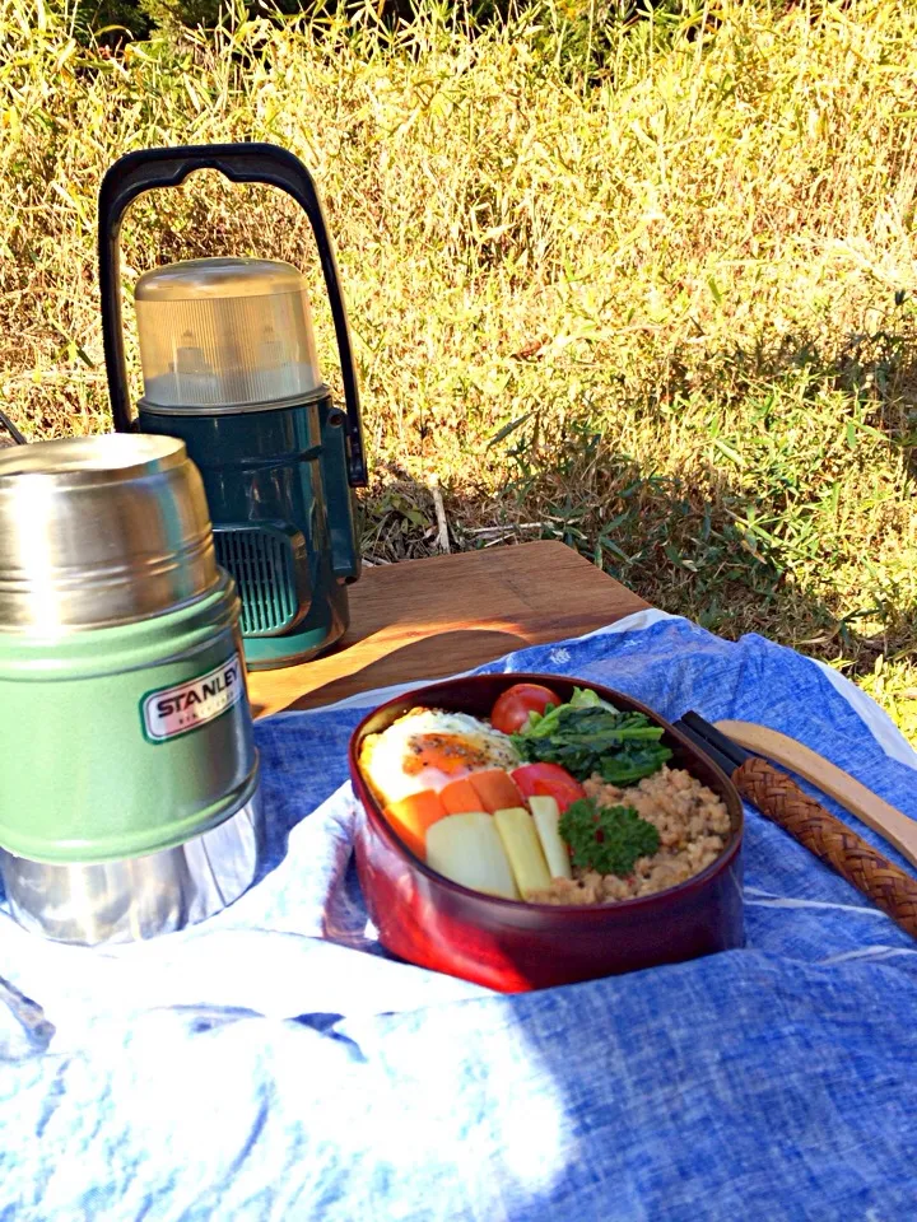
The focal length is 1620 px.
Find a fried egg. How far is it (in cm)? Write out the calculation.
Pixel: (432, 752)
Opposite edges: (361, 765), (510, 738)
Span in the image = √((510 − 361)² + (765 − 738)²) = 151 px
Actual span ≈ 6.8 cm
Distance = focal length × actual span / span in the image = 1620 × 6.8 / 151 = 73.0 cm
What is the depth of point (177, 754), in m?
0.684
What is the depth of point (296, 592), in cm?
92.6
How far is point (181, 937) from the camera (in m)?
0.716
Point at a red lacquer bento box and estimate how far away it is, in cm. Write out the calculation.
Pixel: (525, 926)
Opposite edges: (357, 845), (743, 922)
Span in the image = √((743 − 357)² + (922 − 845)²) = 394 px
Actual span ≈ 15.8 cm
Distance = focal length × actual span / span in the image = 1620 × 15.8 / 394 = 65.0 cm
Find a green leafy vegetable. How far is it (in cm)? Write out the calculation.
Pixel: (594, 740)
Opposite edges: (513, 735), (670, 752)
Span in the image = √((670 − 513)² + (752 − 735)²) = 158 px
Actual span ≈ 7.2 cm
Distance = focal length × actual span / span in the image = 1620 × 7.2 / 158 = 73.8 cm
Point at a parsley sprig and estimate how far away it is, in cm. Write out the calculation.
Pixel: (606, 836)
Opposite edges: (559, 824), (656, 850)
Span in the image = √((656 − 559)² + (850 − 824)²) = 100 px
Actual span ≈ 4.1 cm
Distance = focal length × actual span / span in the image = 1620 × 4.1 / 100 = 66.4 cm
